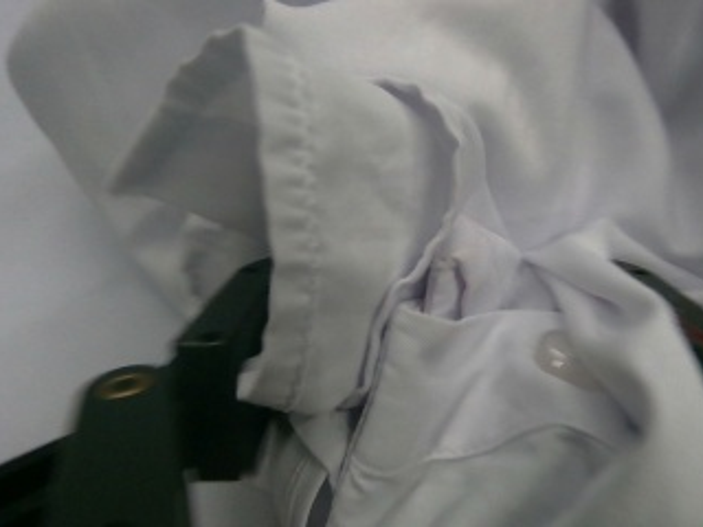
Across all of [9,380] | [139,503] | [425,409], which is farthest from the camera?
[9,380]

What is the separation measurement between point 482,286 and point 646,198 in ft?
0.173

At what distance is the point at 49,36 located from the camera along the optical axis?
0.100m

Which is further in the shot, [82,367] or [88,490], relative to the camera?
[82,367]

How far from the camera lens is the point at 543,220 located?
0.096 meters

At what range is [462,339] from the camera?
8.1cm

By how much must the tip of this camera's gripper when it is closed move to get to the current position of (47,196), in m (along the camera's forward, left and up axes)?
(0.022, 0.100, 0.026)

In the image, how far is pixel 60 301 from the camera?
11.8cm

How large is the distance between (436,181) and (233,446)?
2.22 inches

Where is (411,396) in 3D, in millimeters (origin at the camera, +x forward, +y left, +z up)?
(78, -10, -22)

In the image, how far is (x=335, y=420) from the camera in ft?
0.277

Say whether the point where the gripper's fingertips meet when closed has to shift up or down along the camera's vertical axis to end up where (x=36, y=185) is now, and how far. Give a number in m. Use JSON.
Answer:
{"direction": "up", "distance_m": 0.029}

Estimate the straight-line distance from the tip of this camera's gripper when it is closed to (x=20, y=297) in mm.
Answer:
96

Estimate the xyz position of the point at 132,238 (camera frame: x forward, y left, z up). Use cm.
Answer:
(10.6, 4.7, 0.5)

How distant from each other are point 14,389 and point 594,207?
5.20 inches

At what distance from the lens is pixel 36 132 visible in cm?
14.7

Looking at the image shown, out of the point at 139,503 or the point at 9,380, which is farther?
the point at 9,380

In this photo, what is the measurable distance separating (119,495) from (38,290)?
8.5cm

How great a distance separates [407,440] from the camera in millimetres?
77

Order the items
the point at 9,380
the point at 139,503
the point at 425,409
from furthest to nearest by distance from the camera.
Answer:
the point at 9,380 → the point at 425,409 → the point at 139,503

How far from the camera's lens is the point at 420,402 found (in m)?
0.078

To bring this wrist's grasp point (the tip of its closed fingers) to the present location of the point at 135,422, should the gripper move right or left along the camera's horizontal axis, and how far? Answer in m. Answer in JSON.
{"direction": "left", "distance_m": 0.046}

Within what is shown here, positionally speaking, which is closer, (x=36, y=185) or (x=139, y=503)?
(x=139, y=503)

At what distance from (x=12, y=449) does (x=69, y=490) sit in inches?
2.44

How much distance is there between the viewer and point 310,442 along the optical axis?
0.082 metres

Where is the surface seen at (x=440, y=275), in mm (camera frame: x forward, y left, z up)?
(87, -17, -2)
